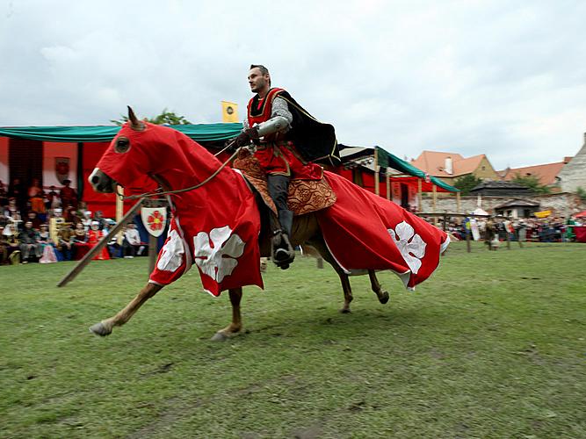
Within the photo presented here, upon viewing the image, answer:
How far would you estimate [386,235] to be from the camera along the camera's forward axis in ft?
14.0

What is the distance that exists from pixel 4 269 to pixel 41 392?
826cm

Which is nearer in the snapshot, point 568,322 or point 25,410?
point 25,410

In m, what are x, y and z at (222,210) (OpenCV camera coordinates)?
(-0.54, -0.07, 3.35)

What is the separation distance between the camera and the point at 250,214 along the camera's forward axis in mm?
3408

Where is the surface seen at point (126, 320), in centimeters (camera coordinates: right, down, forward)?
(-127, 76, 330)

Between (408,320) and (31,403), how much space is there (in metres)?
3.17

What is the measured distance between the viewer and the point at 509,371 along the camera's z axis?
9.15 feet

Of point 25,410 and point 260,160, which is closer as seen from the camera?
point 25,410

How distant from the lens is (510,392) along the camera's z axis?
2.47 m

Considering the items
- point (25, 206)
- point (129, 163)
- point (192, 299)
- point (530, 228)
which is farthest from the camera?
point (530, 228)

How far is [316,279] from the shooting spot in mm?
7119

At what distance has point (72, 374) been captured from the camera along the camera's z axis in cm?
273

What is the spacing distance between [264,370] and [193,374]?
1.49 feet

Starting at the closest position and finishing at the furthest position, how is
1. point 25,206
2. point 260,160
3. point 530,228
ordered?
1. point 260,160
2. point 25,206
3. point 530,228

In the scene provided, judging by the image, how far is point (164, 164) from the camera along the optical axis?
3.33 metres

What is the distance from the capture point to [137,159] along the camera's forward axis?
3173mm

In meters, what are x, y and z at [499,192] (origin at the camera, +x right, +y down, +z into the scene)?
(23.48, -3.05, 49.94)

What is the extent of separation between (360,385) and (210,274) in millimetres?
1382

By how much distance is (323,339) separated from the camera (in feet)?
11.7

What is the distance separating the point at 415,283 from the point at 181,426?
3022 mm

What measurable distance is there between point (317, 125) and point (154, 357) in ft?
8.14

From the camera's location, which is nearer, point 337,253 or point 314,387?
point 314,387
